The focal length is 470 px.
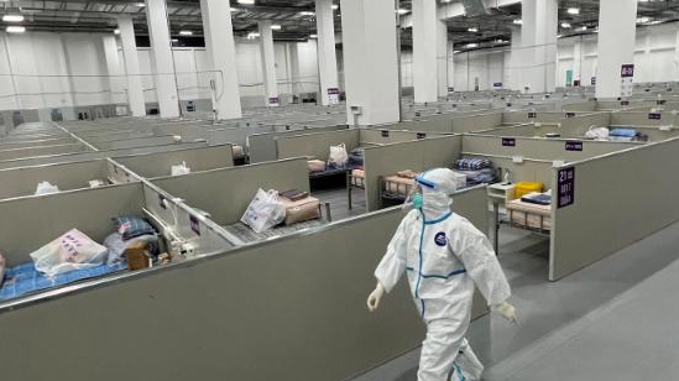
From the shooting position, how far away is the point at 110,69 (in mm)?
25964

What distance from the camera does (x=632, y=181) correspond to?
467 cm

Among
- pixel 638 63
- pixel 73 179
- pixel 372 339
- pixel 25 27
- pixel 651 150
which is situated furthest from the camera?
pixel 638 63

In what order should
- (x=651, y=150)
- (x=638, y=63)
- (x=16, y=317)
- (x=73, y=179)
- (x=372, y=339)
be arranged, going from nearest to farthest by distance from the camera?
(x=16, y=317) → (x=372, y=339) → (x=651, y=150) → (x=73, y=179) → (x=638, y=63)

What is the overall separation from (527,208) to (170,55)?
47.5ft

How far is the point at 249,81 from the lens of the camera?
1208 inches

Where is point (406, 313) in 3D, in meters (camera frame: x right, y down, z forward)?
(0.45, 0.82, 3.09)

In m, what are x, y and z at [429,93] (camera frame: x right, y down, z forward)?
(2.93, -3.12, 15.34)

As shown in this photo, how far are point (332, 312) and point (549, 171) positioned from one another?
3.58 m

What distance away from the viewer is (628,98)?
37.9 ft

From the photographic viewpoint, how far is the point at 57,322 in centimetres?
193

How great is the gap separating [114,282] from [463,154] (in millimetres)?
5408

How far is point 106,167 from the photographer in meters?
6.04

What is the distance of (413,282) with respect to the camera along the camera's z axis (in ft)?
7.67

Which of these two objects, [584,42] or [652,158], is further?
[584,42]

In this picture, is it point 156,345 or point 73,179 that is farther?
point 73,179

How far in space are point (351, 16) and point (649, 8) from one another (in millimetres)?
23488

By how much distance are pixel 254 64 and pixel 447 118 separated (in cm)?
2348

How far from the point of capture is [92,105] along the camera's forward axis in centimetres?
2562

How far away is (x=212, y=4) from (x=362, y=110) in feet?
18.6

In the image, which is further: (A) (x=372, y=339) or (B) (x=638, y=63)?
(B) (x=638, y=63)

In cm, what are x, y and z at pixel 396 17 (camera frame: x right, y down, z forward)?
(100, -301, 840)

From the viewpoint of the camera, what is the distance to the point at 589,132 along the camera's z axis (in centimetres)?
811
